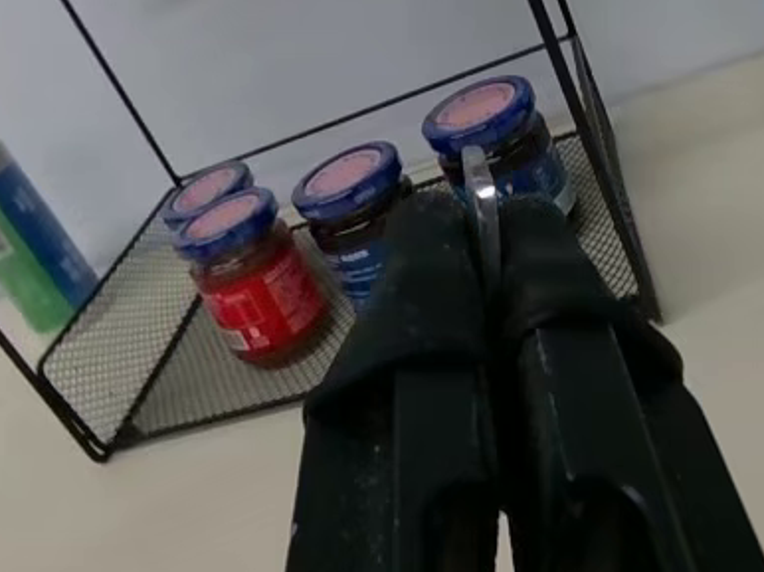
Operator: Not the length, the width: how wide is the jam seen at <258, 289>? No need to be exact.
Robot: 5 centimetres
Operator: Estimate how far from the lens the jam seen at <258, 289> is. No need to be exact.
Robot: 39 centimetres
Operator: The length of the jam seen at <258, 289> is what? No need to be exact.
Robot: 9 centimetres
